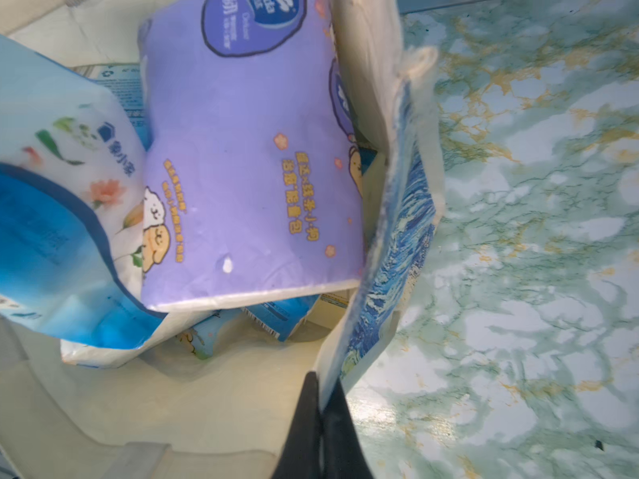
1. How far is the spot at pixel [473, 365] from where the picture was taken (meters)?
approx. 0.330 meters
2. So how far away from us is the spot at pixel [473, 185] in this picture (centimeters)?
approx. 34.4 centimeters
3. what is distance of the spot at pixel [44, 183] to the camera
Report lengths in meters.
approx. 0.088 meters
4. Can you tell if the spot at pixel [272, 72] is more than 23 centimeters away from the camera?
no
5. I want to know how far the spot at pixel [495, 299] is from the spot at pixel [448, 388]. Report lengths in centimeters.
approx. 11.6 centimeters
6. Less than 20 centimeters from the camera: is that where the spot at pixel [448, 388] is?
no
